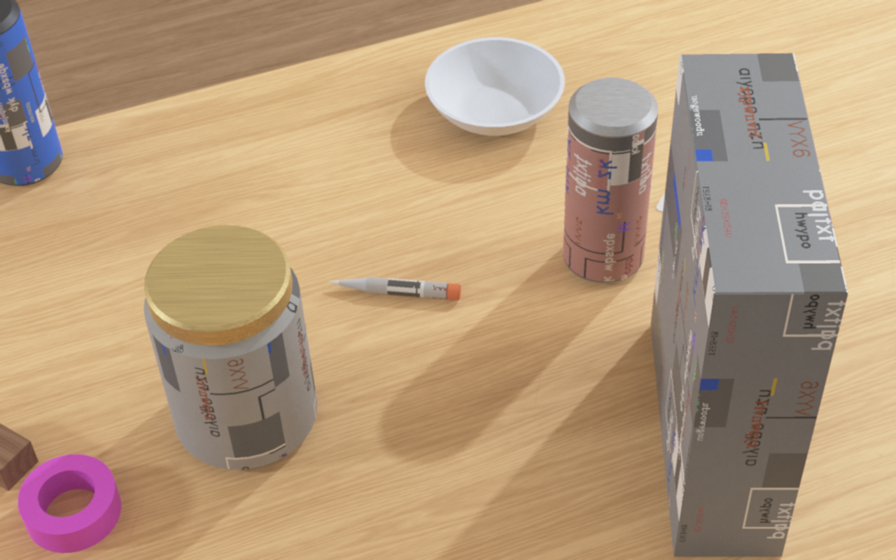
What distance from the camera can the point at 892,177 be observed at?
1.01 m

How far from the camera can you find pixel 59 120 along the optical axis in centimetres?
248.5

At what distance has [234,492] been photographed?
33.43 inches

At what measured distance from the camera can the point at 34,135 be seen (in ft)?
3.29

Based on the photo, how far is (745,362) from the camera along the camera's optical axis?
2.253 ft

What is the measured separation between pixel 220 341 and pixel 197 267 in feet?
0.16

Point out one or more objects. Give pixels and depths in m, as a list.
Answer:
- jar (231, 346): 0.780 m

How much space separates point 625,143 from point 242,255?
23.3 centimetres

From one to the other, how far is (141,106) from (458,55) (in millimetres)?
238

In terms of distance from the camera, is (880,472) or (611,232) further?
(611,232)

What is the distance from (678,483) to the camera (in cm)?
78.5

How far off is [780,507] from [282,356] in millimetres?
279

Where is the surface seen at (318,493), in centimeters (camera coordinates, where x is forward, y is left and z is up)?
(84.7, 7.5, -12.3)

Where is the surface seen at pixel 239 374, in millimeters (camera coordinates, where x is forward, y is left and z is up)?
(791, 112, -51)

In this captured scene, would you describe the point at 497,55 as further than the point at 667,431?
Yes

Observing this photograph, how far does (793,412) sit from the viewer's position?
71.4 cm

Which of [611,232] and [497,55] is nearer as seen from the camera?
[611,232]

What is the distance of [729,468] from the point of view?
2.455ft
